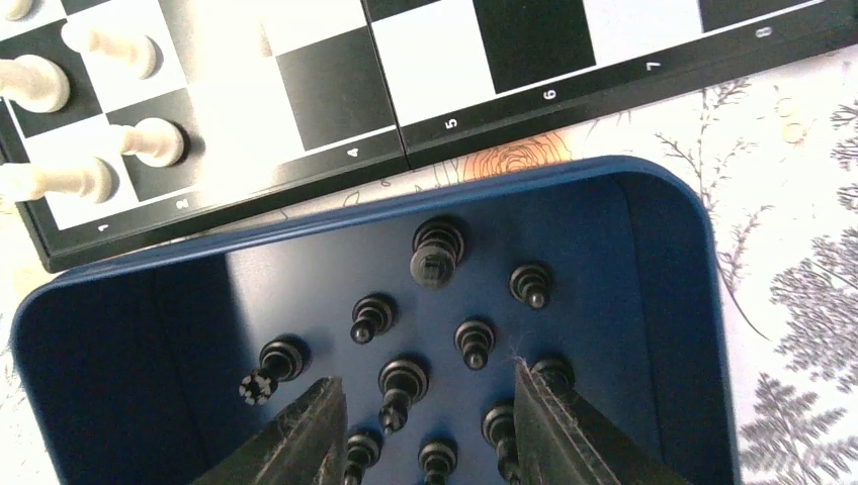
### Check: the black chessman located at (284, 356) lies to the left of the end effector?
yes

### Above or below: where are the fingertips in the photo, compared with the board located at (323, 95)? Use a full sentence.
In the photo, the fingertips are below the board located at (323, 95).

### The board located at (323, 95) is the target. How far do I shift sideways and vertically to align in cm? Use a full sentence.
The lateral and vertical move bringing the gripper in line with the board located at (323, 95) is 3.9 centimetres left and 5.6 centimetres up.

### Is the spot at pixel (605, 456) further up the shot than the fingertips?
No.

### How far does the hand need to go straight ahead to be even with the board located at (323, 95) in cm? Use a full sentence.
The gripper's remaining advance to be level with the board located at (323, 95) is 7.5 centimetres.

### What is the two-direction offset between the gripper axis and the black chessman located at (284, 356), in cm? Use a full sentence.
To line the gripper up with the black chessman located at (284, 356) in its own frame, it should move 5.9 centimetres left and 3.6 centimetres down.

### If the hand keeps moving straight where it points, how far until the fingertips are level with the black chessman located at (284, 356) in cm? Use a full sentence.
The forward offset of the black chessman located at (284, 356) from the gripper's fingertips along the tool axis is 5.7 centimetres.

